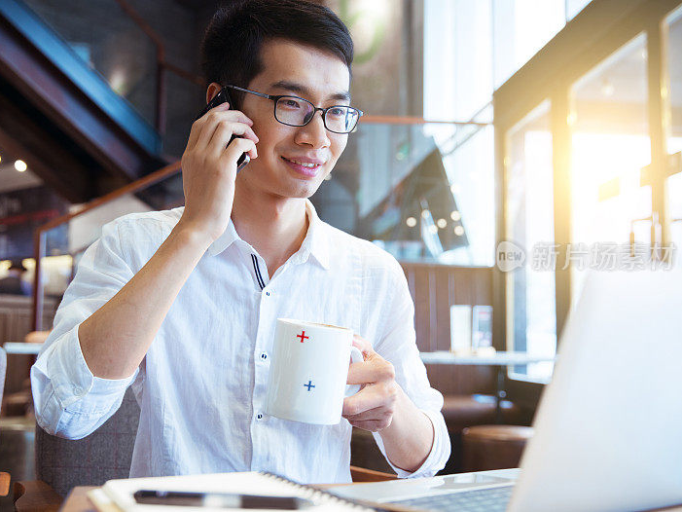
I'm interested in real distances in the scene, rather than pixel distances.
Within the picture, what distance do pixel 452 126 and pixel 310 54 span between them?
3.69 metres

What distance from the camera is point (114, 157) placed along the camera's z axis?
6644 mm

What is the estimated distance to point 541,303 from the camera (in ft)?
14.5

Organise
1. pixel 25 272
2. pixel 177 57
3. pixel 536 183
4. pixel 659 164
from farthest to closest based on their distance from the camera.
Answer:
pixel 177 57 > pixel 25 272 > pixel 536 183 > pixel 659 164

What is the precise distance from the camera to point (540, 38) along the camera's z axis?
452 centimetres

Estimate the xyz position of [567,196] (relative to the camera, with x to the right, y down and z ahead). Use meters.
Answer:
(1.42, -0.38, 4.12)

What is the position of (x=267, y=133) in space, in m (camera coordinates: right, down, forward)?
(-0.13, -0.22, 1.17)

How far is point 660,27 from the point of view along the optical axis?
3.25 metres

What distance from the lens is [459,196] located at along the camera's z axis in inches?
185

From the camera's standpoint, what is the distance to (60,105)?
605 centimetres

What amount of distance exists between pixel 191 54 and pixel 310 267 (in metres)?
9.07

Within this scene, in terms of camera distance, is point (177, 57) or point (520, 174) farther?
point (177, 57)

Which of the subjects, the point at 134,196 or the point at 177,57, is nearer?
the point at 134,196

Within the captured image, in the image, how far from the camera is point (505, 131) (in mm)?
4939

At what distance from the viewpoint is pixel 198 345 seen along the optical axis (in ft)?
3.79

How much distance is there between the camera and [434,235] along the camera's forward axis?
459 cm

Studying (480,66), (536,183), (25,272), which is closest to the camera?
(536,183)

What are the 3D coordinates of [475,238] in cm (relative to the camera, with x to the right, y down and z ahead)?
(98, -12, 476)

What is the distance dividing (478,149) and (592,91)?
3.48 feet

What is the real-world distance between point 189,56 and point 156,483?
971cm

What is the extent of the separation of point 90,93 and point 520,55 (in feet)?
12.9

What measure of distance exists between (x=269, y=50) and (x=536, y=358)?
2804mm

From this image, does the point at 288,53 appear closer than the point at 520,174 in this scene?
Yes
